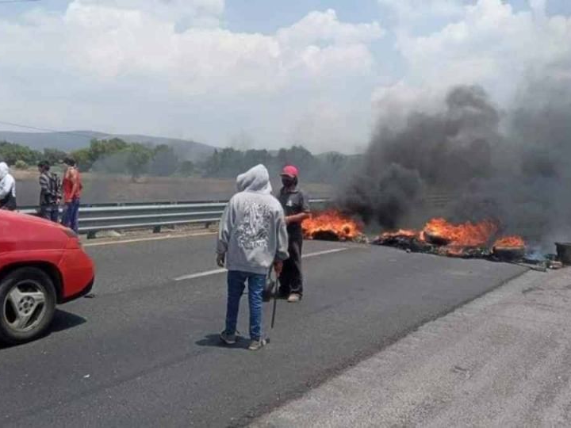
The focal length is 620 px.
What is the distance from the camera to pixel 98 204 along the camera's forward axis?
15.8m

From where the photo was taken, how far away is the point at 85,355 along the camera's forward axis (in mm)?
5293

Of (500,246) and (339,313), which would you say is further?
(500,246)

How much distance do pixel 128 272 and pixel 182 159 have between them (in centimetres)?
1912

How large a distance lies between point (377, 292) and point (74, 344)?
4544 mm

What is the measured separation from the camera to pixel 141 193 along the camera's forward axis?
73.7 feet

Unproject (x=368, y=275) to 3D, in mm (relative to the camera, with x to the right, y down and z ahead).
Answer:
(1400, 1038, 10441)

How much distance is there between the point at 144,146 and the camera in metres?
28.0

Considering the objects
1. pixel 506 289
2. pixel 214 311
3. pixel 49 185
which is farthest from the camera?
pixel 49 185

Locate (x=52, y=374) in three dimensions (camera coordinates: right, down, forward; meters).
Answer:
(-1.80, 1.24, 4.81)

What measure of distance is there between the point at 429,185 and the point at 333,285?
18.9 meters

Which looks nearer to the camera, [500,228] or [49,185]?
[49,185]

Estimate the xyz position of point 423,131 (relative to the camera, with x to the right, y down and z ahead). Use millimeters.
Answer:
(6471, -3837, 28872)

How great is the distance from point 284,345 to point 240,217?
51.9 inches

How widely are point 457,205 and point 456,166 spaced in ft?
26.3

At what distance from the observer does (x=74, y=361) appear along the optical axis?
5137 millimetres

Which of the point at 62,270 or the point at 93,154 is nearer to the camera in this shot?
the point at 62,270

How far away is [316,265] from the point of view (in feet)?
37.2

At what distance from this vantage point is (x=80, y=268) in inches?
237

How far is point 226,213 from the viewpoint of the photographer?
224 inches

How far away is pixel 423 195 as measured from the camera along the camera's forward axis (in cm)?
2517

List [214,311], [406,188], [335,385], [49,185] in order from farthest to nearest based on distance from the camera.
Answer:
[406,188], [49,185], [214,311], [335,385]

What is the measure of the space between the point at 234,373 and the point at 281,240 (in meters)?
1.35
